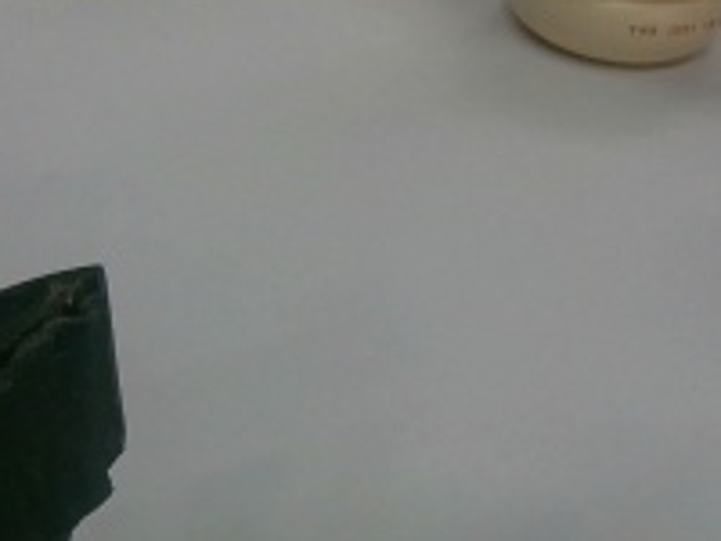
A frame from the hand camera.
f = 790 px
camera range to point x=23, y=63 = 13 inches
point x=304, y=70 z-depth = 13 inches
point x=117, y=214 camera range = 10 inches
